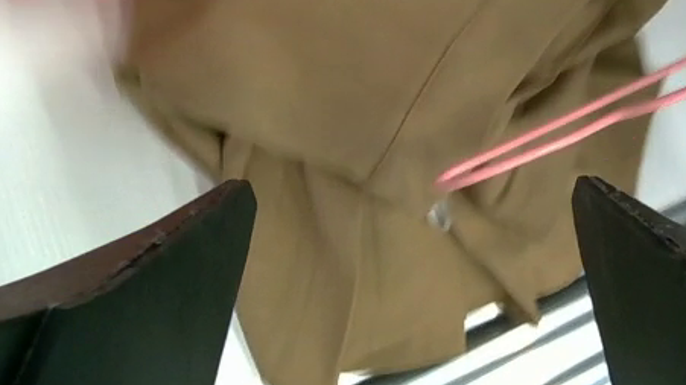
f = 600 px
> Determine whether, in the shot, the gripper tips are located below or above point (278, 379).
above
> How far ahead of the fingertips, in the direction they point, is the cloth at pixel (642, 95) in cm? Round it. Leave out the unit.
19
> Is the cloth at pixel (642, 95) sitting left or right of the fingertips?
right
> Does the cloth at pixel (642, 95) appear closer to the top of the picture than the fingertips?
yes
